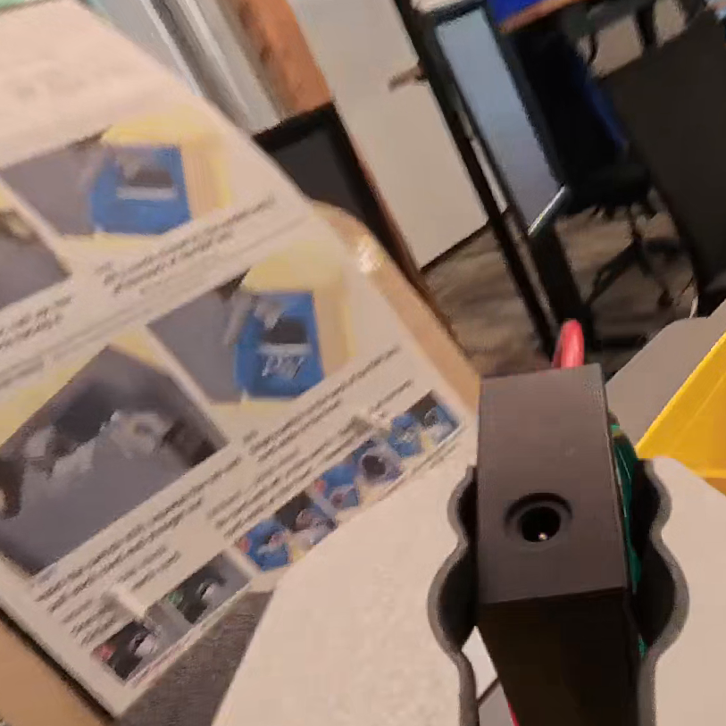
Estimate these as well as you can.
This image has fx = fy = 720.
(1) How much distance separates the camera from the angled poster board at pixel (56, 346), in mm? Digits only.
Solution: 456
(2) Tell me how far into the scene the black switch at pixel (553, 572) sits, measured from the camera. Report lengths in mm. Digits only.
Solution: 100
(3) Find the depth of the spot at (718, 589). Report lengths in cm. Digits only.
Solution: 8.2
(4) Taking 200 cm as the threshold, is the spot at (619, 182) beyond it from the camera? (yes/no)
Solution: yes
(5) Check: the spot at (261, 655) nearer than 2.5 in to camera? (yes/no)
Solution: no
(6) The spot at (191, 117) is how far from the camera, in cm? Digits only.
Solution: 55.8
